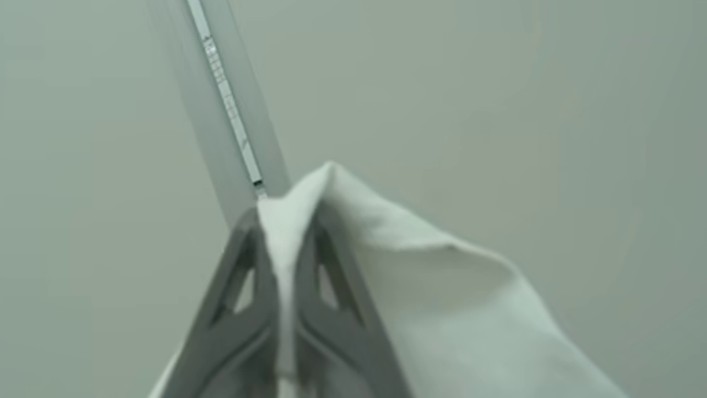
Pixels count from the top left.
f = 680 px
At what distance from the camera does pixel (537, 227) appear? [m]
0.603
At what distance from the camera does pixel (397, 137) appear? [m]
0.618
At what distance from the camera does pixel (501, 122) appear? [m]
0.600
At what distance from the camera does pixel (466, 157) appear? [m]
0.608
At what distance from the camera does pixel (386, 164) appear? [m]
0.622
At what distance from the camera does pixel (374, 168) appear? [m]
0.622
